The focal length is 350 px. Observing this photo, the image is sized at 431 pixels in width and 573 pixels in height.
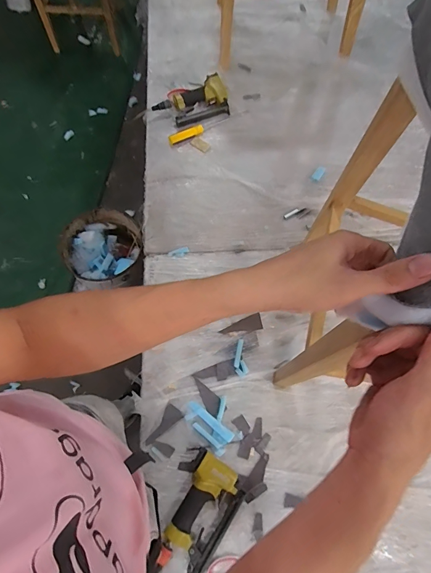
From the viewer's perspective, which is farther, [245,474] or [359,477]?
[245,474]

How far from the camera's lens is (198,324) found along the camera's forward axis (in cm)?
31.4

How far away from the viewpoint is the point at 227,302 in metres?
0.283

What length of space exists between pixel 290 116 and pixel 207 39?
16.52 inches

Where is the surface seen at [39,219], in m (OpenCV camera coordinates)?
(-0.811, -0.309, 1.600)

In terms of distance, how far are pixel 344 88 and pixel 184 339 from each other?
99.1cm

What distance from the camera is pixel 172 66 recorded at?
1.189 m

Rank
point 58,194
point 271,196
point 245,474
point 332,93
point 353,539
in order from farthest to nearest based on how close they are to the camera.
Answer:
point 58,194
point 332,93
point 271,196
point 245,474
point 353,539

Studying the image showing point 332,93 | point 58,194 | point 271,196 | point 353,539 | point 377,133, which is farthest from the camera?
point 58,194

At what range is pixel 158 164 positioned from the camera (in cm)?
102.2

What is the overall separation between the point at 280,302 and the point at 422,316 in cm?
9.9

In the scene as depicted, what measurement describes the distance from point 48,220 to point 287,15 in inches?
52.05

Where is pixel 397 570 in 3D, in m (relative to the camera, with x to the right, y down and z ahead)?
(0.360, 0.562, 0.700)

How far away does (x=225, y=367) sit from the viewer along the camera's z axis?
81.8 centimetres

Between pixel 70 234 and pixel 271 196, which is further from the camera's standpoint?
pixel 70 234

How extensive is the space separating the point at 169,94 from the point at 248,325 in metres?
0.789

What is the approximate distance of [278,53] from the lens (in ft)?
3.949

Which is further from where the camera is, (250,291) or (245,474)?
(245,474)

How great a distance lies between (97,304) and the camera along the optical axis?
31.6cm

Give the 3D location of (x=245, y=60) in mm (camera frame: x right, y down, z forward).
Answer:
(104, -779, 1193)

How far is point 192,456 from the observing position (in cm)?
75.7

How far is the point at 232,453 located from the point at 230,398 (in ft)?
0.370

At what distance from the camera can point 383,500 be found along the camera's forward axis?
0.808 ft
